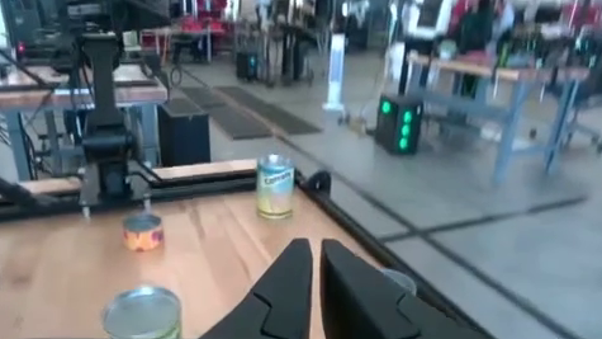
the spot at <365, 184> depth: 327.4cm
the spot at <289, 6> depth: 546.6cm
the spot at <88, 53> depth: 60.7cm
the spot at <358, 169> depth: 361.3cm
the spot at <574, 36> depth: 378.4cm
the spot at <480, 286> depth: 207.1cm
